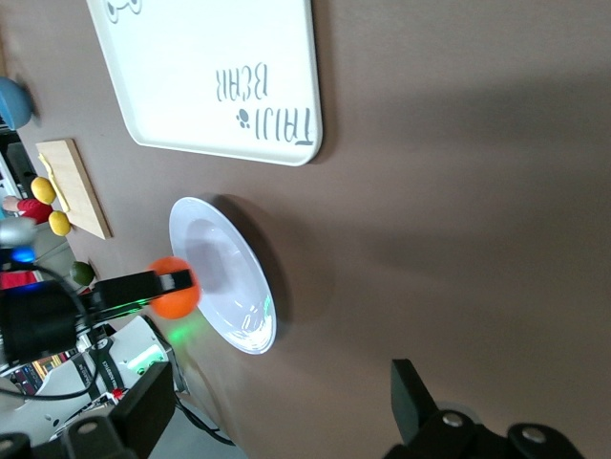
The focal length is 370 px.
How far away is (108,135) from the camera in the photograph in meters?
0.645

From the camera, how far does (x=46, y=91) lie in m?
0.809

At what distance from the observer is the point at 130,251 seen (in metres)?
0.825

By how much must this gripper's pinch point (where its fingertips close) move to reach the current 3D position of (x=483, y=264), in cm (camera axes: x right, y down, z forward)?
(13.0, -3.7, 8.5)

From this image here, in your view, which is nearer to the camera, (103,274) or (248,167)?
(248,167)

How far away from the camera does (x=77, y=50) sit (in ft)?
1.953

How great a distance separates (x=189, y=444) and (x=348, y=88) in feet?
3.266

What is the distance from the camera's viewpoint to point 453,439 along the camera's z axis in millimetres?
96

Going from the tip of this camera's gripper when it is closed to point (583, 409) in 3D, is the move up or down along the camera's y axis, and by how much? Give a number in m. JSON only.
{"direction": "down", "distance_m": 0.056}

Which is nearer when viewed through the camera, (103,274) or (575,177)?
(575,177)

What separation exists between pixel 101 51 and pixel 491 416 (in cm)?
65.4

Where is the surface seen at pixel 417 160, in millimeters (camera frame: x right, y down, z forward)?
(75, -49, 253)

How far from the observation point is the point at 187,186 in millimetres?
508

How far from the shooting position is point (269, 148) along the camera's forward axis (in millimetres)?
353

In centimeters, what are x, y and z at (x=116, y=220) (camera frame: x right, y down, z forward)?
(-42.0, -2.3, 81.0)

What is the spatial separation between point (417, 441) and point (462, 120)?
18.8cm

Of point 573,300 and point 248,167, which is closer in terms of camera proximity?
point 573,300

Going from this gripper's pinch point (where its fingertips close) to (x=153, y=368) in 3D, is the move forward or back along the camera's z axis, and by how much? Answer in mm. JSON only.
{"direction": "back", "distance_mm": 23}

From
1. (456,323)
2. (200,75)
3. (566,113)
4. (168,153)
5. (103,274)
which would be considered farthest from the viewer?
(103,274)

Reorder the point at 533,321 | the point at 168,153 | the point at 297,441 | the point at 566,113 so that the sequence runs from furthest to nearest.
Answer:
the point at 297,441
the point at 168,153
the point at 533,321
the point at 566,113

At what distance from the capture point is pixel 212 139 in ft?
1.361

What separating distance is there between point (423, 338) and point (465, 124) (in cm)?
17.9

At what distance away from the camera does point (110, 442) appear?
3.79 inches

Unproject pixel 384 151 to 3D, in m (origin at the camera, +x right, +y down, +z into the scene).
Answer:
(0.056, -0.058, 0.270)

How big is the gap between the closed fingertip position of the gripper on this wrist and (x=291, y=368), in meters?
0.361

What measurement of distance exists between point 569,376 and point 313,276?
0.226 m

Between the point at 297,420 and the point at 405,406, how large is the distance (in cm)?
48.4
